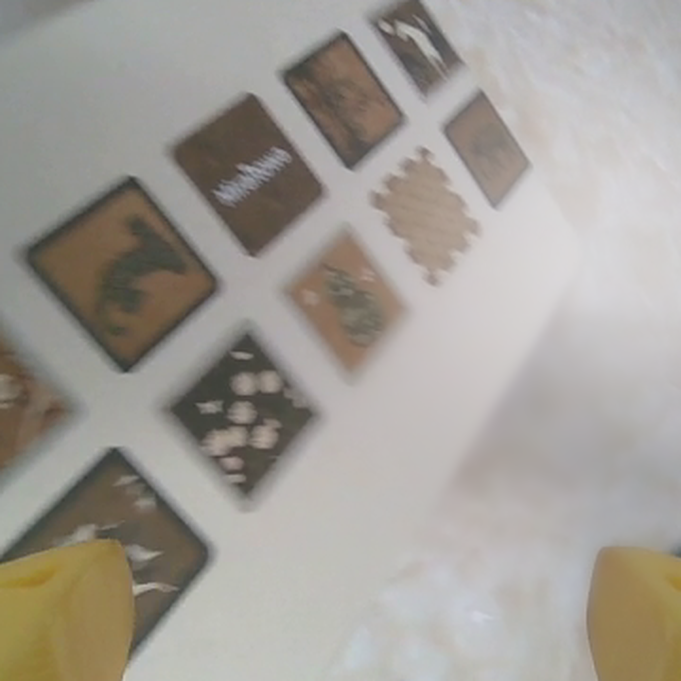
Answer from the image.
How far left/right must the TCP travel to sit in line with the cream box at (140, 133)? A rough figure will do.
6 cm left
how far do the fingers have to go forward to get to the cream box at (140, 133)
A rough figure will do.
13 cm
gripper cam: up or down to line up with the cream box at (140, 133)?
Up
